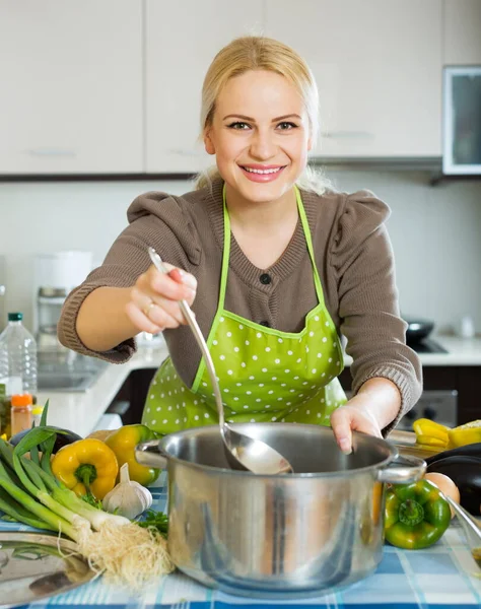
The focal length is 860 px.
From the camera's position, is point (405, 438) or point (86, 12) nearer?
point (405, 438)

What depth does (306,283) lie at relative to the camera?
1.56 meters

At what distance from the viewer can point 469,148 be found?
308 centimetres

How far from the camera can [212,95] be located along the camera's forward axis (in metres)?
1.45

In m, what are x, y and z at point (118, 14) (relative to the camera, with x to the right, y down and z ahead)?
(-0.43, -1.02, 3.02)

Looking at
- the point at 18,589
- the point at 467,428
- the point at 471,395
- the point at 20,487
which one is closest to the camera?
the point at 18,589

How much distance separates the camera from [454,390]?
9.64 feet

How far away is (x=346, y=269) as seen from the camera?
1.54m

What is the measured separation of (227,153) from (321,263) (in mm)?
292

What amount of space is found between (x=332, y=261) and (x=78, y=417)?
2.69 ft

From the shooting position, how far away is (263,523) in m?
0.85

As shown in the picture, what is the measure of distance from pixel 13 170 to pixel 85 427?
144 cm

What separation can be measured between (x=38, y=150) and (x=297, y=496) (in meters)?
2.46

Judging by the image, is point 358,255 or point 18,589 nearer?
point 18,589

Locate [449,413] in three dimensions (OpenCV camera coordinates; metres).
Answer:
(0.71, 0.37, 2.93)

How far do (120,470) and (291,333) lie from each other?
1.53ft

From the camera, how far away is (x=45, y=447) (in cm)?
121

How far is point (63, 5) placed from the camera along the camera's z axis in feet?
9.91

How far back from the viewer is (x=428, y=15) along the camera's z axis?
3.02m

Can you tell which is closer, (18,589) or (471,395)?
(18,589)

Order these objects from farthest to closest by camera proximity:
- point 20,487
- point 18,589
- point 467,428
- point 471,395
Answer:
point 471,395
point 467,428
point 20,487
point 18,589

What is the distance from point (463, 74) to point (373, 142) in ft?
1.30

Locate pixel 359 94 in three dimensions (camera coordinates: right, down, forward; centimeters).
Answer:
(42, -74, 303)
